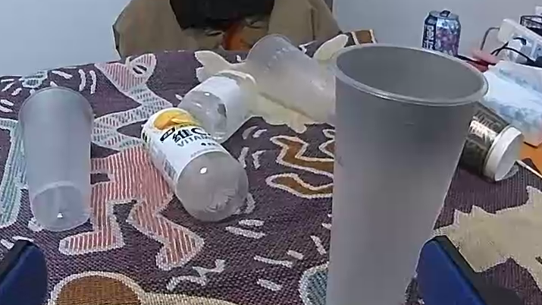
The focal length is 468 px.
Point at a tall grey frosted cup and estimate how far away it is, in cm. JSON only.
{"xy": [390, 187], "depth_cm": 23.4}
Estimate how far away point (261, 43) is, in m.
0.652
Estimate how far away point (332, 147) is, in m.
0.537
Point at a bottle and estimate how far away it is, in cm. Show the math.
Position in the image: (193, 157)
Endpoints: (172, 186), (216, 142)
Apparent size = sqrt((216 - 172)**2 + (186 - 142)**2) = 62 px
Real size ~ 5.6 cm
Depth = focal length * real size / apparent size = 468 * 5.6 / 62 = 42.3 cm
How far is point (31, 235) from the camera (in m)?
0.390
